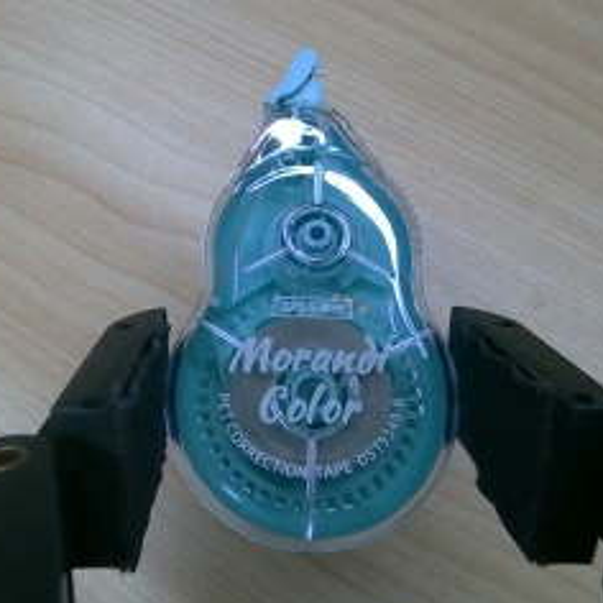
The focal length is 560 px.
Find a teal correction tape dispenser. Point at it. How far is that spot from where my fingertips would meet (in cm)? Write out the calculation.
Where the fingertips would meet: at (303, 338), depth ~ 11.2 cm
Teal correction tape dispenser: at (307, 346), depth ~ 8.1 cm
Forward = object depth - fingertip depth = 8.1 - 11.2 = -3.1 cm
Right of the fingertips ~ -0.2 cm
Down from the fingertips ~ -0.1 cm
Straight-line distance = sqrt(forward**2 + right**2 + down**2) = sqrt((-3.1)**2 + (-0.2)**2 + (-0.1)**2) = 3.1 cm
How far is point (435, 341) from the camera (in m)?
0.085
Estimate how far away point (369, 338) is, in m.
0.082
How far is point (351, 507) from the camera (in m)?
0.080
